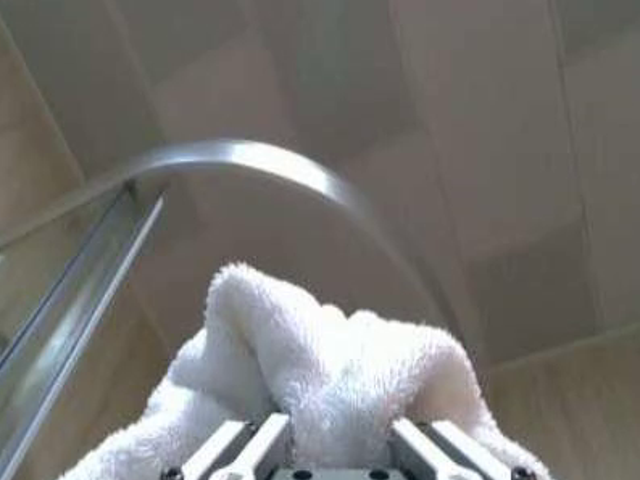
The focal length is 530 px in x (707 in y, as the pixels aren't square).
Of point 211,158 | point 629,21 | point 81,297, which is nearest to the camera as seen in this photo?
point 81,297

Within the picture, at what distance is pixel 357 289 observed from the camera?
1378mm

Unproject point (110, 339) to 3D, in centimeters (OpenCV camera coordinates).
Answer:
(-54.1, 19.2, 132.6)

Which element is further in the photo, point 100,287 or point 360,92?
point 360,92

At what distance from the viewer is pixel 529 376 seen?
1397 mm

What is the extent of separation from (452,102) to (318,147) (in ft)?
1.036

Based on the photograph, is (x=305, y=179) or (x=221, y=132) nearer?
(x=305, y=179)

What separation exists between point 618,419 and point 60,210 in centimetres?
123.7

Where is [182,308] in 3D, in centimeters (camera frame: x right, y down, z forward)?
(-38.7, 14.5, 146.0)

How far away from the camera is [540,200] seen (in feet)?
4.107

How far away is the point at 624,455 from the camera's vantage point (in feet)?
3.709

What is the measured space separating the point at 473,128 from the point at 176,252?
78.7 cm

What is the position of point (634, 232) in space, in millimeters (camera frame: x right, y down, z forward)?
(740, -13, 1252)

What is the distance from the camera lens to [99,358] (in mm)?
1278

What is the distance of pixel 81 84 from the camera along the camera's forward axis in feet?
4.111

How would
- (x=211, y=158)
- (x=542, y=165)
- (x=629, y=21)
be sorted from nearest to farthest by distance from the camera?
(x=211, y=158) < (x=629, y=21) < (x=542, y=165)

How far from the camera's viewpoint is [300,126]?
1247mm

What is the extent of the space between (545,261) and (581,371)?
22.9 cm

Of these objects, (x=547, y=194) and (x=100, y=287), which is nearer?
(x=100, y=287)

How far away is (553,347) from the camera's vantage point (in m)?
1.404

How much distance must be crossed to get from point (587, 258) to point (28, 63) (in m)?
1.410

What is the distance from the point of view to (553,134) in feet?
3.889

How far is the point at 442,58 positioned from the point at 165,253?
2.615 feet
